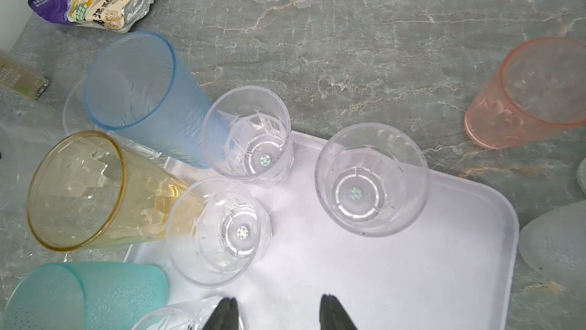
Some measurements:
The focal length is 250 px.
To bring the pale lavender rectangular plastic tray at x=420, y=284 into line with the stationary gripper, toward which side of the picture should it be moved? Left.
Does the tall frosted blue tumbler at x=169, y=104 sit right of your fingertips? No.
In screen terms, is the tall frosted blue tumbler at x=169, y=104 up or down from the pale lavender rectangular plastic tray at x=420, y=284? Up.
